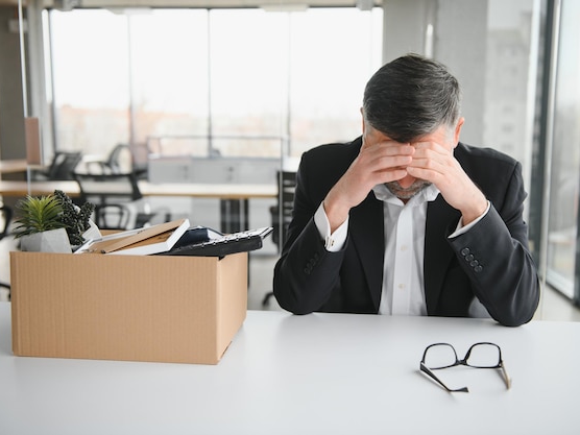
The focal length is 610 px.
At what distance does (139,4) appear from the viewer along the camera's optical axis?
166 inches

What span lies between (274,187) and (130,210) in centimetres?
107

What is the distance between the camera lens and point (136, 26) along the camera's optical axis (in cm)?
422

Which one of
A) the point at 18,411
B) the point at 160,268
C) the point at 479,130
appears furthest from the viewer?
the point at 479,130

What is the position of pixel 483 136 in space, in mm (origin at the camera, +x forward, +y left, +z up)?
(4051, -1289, 542)

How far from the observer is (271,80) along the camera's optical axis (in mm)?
4223

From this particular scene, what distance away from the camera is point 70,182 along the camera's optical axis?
432 cm

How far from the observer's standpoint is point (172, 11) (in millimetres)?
4219

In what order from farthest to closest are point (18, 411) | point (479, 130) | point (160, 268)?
point (479, 130)
point (160, 268)
point (18, 411)

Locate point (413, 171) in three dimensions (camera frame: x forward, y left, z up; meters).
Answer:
(1.30, -0.26, 0.10)

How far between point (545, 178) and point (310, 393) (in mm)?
3335

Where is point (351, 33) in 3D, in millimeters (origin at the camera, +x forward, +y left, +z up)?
(4148, -416, 1253)

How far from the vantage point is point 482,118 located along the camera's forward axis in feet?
13.3

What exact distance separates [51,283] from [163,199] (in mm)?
3312

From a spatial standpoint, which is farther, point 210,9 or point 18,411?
point 210,9

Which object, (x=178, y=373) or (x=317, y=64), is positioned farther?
(x=317, y=64)

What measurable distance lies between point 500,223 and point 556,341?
280 mm

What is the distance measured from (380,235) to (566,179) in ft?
9.94

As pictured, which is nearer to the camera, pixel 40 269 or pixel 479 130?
pixel 40 269

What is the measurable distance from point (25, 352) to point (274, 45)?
334cm

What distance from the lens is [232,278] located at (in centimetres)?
126

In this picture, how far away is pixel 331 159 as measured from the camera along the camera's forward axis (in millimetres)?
1736

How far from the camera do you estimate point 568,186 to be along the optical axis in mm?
4113
